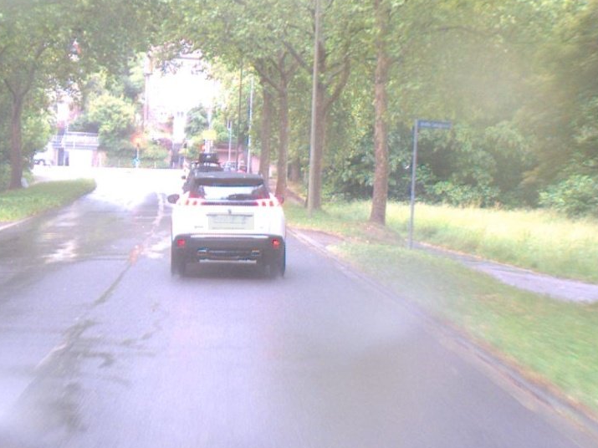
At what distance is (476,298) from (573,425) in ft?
25.4

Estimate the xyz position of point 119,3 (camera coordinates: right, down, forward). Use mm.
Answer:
(-6236, -7280, 46530)

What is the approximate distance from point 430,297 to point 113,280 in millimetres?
5034

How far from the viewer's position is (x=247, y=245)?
19745 mm

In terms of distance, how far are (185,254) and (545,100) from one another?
37.4 feet

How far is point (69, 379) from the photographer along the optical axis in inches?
393

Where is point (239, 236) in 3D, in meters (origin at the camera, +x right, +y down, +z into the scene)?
(-0.87, 0.16, 19.70)

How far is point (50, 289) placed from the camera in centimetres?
1742

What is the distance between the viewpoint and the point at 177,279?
19158mm

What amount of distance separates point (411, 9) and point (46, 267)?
20.0m

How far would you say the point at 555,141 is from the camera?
92.1ft

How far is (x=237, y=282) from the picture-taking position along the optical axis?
64.0 feet

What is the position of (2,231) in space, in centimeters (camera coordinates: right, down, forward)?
(-736, 16, 3335)

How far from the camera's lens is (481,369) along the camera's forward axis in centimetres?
1088

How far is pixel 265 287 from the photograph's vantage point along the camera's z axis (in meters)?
19.8

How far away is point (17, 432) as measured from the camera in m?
7.92
